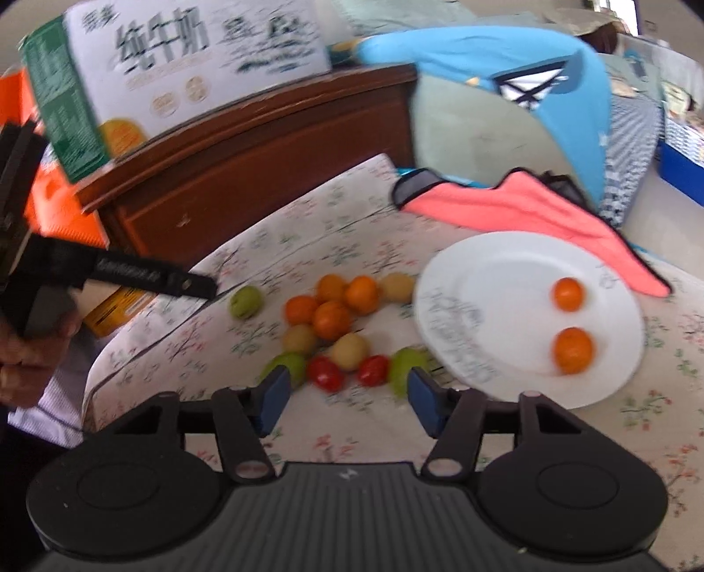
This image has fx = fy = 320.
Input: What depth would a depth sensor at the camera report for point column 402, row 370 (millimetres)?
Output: 209
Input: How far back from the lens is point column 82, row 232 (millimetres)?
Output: 318
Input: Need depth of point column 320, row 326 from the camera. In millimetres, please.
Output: 253
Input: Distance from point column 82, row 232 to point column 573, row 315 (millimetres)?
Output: 551
